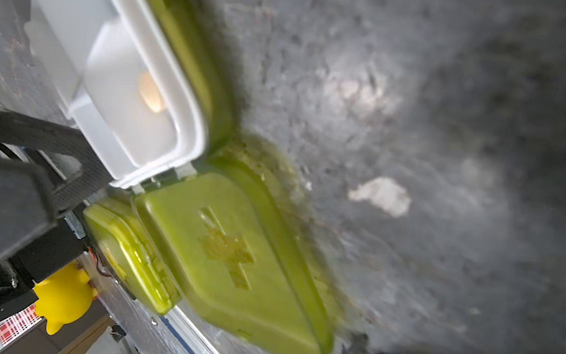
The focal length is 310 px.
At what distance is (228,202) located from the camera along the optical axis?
0.09 metres

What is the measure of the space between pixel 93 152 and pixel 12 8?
0.12 meters

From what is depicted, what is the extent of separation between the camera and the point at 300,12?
0.06 metres

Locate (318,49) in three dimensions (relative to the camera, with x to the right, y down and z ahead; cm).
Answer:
(0.6, -2.3, 6.3)

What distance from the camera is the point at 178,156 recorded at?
0.08 metres

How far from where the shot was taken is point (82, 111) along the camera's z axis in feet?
0.33

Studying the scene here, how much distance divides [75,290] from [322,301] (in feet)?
2.25

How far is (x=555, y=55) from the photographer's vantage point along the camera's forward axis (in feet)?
0.14

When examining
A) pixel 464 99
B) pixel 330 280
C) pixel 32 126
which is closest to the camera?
pixel 464 99

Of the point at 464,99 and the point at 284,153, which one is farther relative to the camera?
the point at 284,153

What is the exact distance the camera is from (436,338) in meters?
0.08

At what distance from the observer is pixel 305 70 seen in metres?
0.07

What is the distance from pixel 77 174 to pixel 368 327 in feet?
0.40

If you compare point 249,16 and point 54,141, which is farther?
point 54,141

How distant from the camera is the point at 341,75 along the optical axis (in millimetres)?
62

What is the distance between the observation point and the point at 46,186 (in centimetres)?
7.7

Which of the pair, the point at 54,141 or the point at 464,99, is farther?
the point at 54,141

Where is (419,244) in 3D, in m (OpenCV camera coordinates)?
(0.028, 0.013, 0.069)

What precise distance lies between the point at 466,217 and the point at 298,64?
0.04 meters

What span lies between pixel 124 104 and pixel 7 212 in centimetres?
4.0

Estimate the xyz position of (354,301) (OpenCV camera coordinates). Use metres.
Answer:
(0.020, 0.034, 0.091)

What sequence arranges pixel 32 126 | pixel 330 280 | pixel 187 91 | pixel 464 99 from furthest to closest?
pixel 32 126 → pixel 330 280 → pixel 187 91 → pixel 464 99

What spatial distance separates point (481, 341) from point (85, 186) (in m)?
0.14
